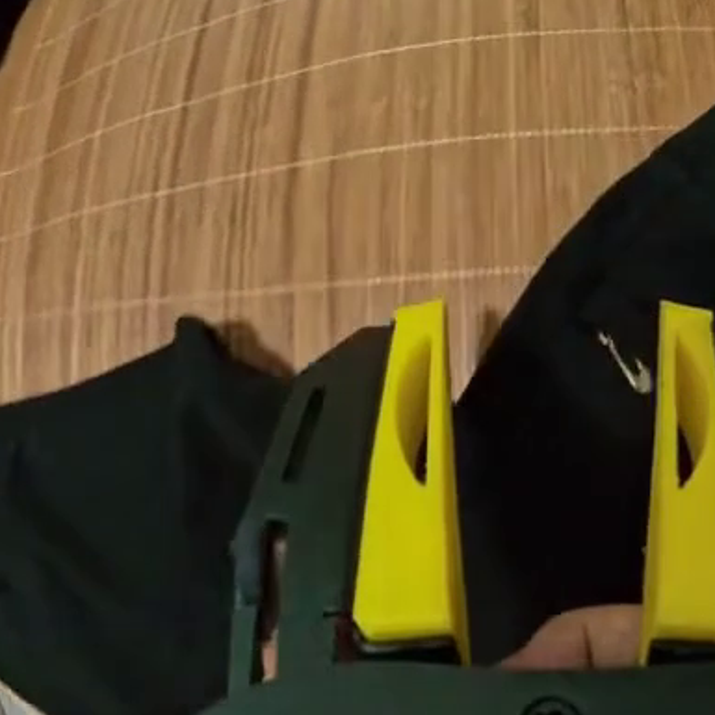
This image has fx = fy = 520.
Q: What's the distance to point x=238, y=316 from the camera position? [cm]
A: about 23.5 cm
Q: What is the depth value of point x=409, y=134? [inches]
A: about 8.3 in
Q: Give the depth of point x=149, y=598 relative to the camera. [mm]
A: about 235 mm
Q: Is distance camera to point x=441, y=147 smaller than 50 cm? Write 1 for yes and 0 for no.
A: 1
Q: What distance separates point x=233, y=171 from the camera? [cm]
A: about 24.9 cm
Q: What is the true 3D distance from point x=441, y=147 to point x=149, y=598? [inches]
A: about 9.6 in
